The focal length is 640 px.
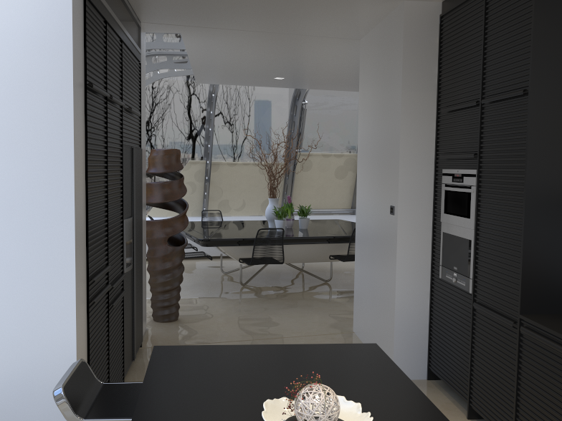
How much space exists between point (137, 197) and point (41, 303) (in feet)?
7.30

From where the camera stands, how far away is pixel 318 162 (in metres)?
12.0

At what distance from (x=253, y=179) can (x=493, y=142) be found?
798cm

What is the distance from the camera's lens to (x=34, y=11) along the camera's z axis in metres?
3.08

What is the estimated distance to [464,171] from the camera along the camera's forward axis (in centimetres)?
432

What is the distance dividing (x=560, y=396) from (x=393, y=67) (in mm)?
2847

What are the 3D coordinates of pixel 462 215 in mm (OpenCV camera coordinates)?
(1226, 32, 4353)

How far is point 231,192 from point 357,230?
221 inches

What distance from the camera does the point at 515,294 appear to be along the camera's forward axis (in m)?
3.63

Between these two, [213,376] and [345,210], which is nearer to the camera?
[213,376]

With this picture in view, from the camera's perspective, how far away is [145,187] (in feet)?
19.9

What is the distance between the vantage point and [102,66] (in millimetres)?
3858

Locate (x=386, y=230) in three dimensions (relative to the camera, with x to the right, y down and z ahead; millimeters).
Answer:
(859, 168, 5236)

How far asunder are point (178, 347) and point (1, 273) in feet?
3.50

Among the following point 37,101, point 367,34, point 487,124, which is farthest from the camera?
point 367,34

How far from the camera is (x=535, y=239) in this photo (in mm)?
3535

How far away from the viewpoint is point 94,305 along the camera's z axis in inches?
145

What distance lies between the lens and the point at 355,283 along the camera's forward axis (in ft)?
21.0

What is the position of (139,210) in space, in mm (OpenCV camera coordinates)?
(-1225, -3, 5462)

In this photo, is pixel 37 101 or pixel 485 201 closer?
pixel 37 101

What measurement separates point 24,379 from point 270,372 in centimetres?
149

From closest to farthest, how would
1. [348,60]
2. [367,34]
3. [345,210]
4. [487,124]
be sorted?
[487,124] < [367,34] < [348,60] < [345,210]

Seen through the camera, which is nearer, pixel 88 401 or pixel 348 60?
pixel 88 401
